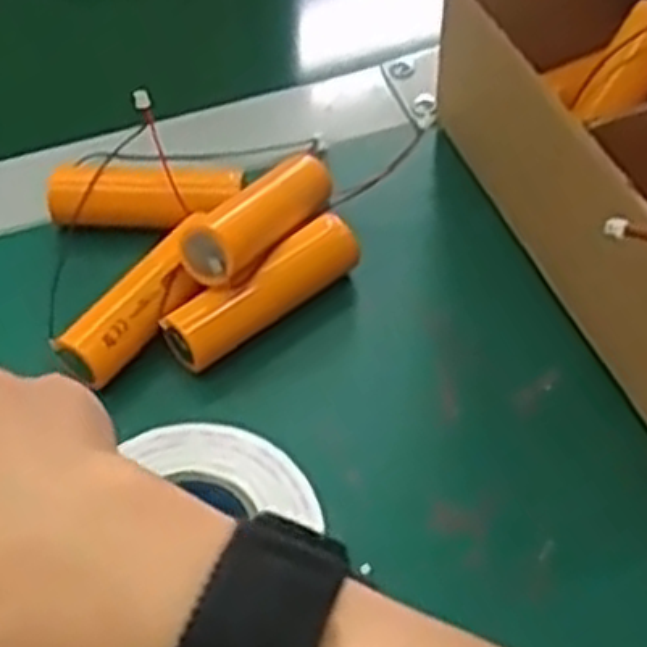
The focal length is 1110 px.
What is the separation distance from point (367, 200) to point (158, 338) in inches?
3.77

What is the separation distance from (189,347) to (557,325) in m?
0.125

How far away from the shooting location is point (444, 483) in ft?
1.152

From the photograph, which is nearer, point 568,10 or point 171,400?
point 171,400

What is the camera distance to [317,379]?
37.6 cm

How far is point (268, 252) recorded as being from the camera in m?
0.382

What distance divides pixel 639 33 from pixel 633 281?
0.115 metres

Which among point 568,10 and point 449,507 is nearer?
point 449,507

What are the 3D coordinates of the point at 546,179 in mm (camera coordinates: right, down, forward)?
(69, -44, 358)

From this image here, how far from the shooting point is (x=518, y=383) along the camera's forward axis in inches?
14.66

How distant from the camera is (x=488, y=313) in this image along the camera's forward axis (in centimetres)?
38.8

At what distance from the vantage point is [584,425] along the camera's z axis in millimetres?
364

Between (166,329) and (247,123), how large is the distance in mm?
125

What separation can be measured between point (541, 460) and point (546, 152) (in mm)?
97

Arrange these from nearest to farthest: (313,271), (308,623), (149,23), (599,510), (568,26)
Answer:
(308,623) → (599,510) → (313,271) → (568,26) → (149,23)

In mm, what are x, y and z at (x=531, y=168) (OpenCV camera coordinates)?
(66, -49, 368)

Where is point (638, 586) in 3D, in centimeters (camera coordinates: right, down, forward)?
(9.2, 7.7, 33.0)

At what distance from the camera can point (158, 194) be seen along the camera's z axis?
1.325 ft

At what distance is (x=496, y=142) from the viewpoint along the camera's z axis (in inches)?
15.48

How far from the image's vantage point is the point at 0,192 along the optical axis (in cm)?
44.4

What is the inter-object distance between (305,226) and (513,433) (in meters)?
0.100

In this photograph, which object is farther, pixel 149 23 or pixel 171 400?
pixel 149 23

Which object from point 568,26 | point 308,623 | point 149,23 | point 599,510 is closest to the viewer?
point 308,623
